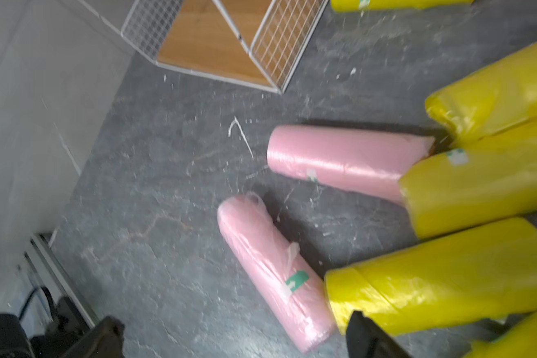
Q: If the arm was aimed at the stray pink roll located at (288, 284) but stopped at the yellow roll located at (493, 270), on which side of its target did it miss, right or left?
A: Right.
Q: If this picture were rotated 180 degrees, would the yellow roll located at (493, 270) end up to the left or right of the stray pink roll located at (288, 284)?
A: Left.
